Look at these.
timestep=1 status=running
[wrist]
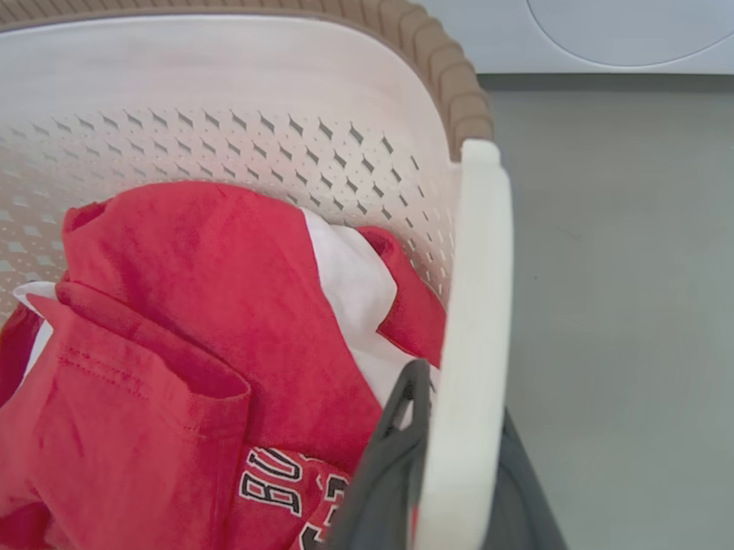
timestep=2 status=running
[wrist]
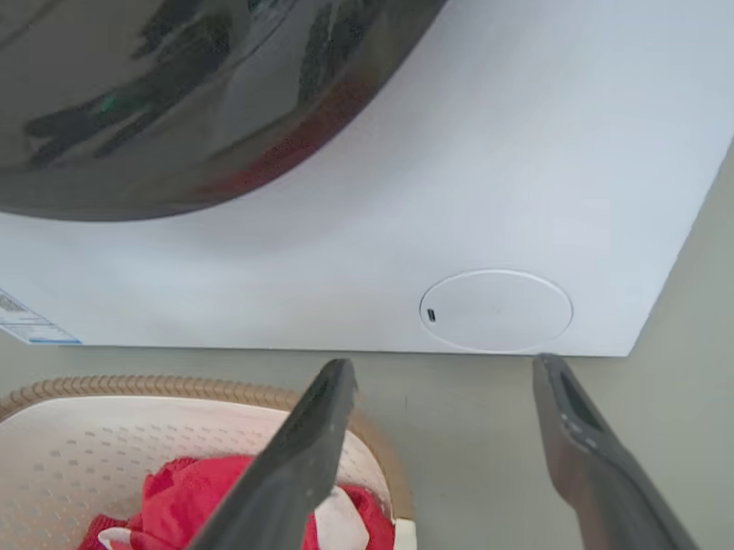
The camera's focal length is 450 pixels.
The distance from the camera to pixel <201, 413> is 28.6 cm.
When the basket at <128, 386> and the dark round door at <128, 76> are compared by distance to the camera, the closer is the dark round door.
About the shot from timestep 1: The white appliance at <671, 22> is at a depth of 18.3 cm.
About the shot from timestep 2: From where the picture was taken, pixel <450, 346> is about 34.6 cm away.
